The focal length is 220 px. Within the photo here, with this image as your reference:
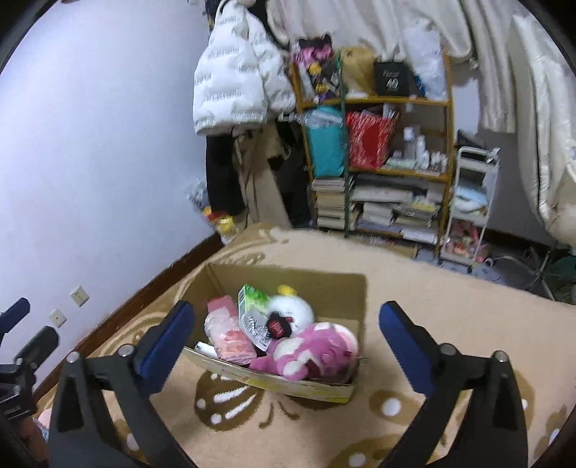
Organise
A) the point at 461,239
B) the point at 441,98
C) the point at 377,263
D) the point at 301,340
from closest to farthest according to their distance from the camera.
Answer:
1. the point at 301,340
2. the point at 377,263
3. the point at 441,98
4. the point at 461,239

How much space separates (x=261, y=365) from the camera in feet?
0.722

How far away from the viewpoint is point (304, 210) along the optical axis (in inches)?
48.91

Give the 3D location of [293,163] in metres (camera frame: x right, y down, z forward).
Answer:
(0.035, -0.412, 1.163)

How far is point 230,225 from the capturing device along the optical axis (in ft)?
3.981

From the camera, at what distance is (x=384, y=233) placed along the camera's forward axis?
1.042m

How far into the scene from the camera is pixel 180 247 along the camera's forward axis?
4.054ft

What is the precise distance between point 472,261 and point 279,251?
0.951 m

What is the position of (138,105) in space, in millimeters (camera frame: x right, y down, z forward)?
(-767, -688, 801)

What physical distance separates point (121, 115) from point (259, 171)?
0.817m

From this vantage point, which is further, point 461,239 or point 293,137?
point 293,137

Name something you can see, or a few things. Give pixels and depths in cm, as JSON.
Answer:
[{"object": "box", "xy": [324, 284], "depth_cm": 29.5}, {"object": "pink bear", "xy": [313, 351], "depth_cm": 18.4}]

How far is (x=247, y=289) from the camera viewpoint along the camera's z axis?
31.7 cm

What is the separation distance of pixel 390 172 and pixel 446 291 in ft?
2.268

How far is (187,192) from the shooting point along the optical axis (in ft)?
3.693

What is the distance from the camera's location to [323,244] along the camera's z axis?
53.8cm

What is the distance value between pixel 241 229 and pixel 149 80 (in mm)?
1029

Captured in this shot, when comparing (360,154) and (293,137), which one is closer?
(360,154)
